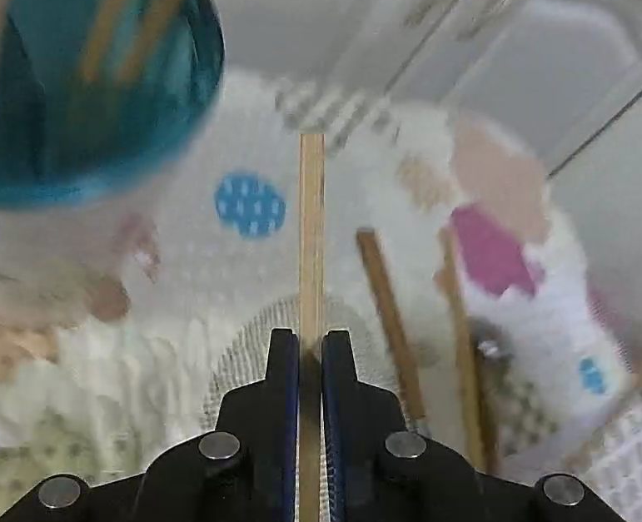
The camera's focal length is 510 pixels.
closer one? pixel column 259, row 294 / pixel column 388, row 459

Pixel column 388, row 459 sits closer.

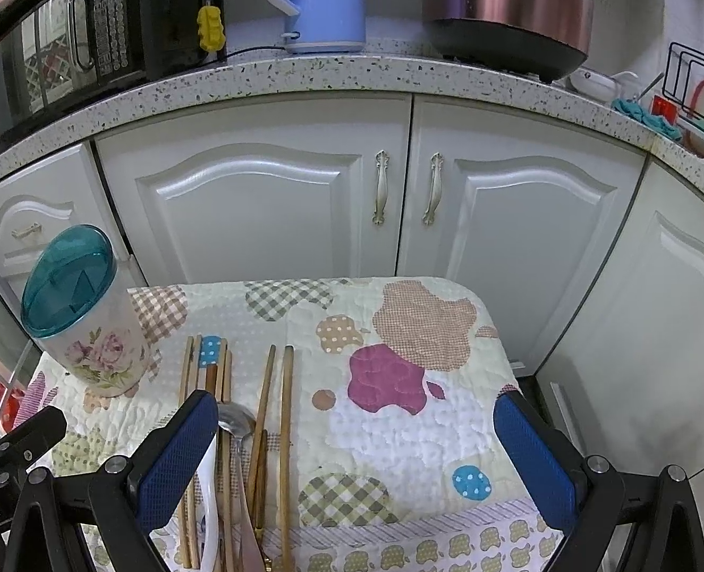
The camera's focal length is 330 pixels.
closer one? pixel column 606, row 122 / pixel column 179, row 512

Pixel column 179, row 512 sits closer.

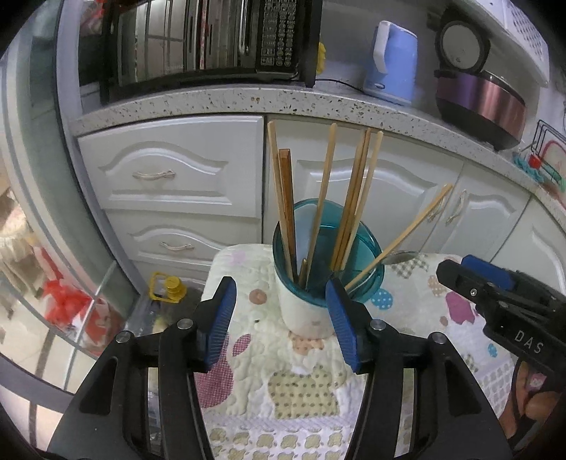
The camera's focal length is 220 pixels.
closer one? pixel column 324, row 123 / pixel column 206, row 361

Pixel column 206, row 361 sits closer.

